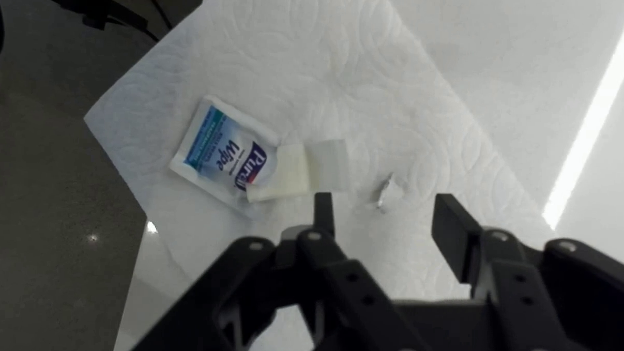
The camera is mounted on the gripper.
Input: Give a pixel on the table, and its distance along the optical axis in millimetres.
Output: <501, 56>, 189 millimeters
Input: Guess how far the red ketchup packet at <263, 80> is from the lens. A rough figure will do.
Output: red ketchup packet not visible
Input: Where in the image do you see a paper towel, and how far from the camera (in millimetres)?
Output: <300, 77>, 203 millimeters
